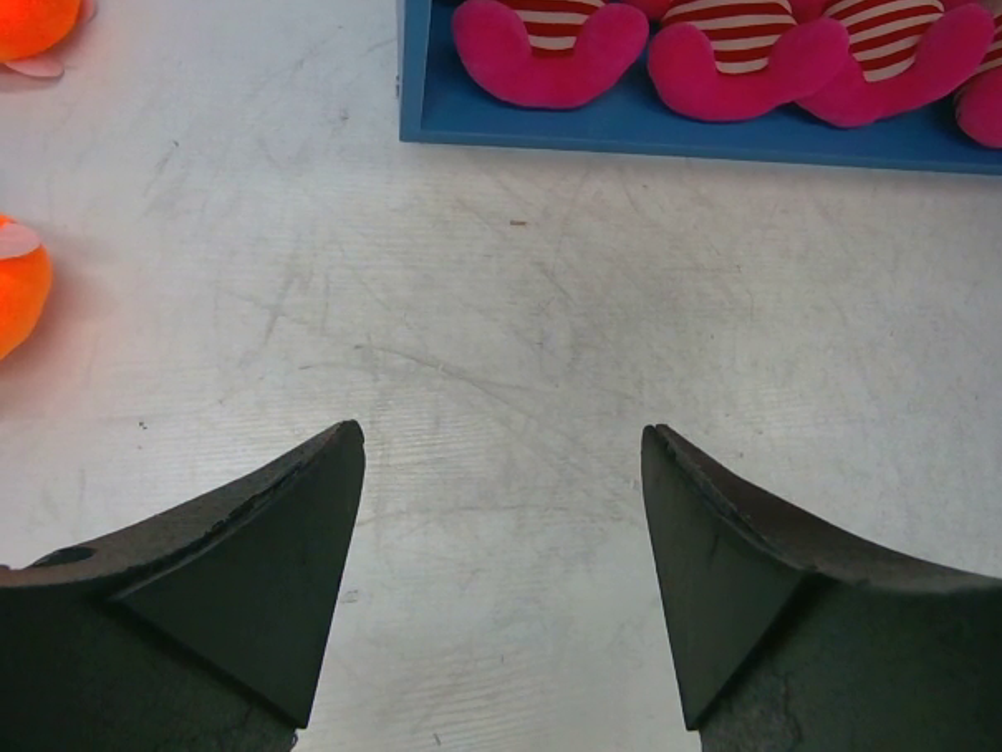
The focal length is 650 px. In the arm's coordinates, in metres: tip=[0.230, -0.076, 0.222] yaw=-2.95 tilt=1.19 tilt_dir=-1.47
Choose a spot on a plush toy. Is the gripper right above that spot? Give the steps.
Plush toy: pixel (542, 38)
Going straight down, the gripper lands at: (436, 507)
Error right in the image ≈ 0.041 m
Error up in the image ≈ 0.248 m
Image right, in the arm's axes = (cos(yaw), sin(yaw)) = (cos(-2.95), sin(-2.95)) = (-0.982, -0.190)
Image up, in the arm's axes = (-sin(yaw), cos(yaw)) = (0.190, -0.982)
Move = error right × image right + error up × image up = 0.041 × (-0.982, -0.190) + 0.248 × (0.190, -0.982) = (0.007, -0.251) m
Target = tip + move = (0.230, -0.076) + (0.007, -0.251) = (0.237, -0.327) m
Distance to move = √(0.007² + (-0.251)²) = 0.251 m
Lined up (within 0.02 m)? 0.251 ≥ 0.02, so no
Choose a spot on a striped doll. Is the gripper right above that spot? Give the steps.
Striped doll: pixel (734, 55)
Going straight down, the gripper lands at: (436, 507)
Error right in the image ≈ 0.157 m
Error up in the image ≈ 0.258 m
Image right, in the arm's axes = (cos(yaw), sin(yaw)) = (cos(-2.95), sin(-2.95)) = (-0.982, -0.190)
Image up, in the arm's axes = (-sin(yaw), cos(yaw)) = (0.190, -0.982)
Move = error right × image right + error up × image up = 0.157 × (-0.982, -0.190) + 0.258 × (0.190, -0.982) = (-0.105, -0.283) m
Target = tip + move = (0.230, -0.076) + (-0.105, -0.283) = (0.125, -0.359) m
Distance to move = √((-0.105)² + (-0.283)²) = 0.302 m
Lined up (within 0.02 m)? 0.302 ≥ 0.02, so no
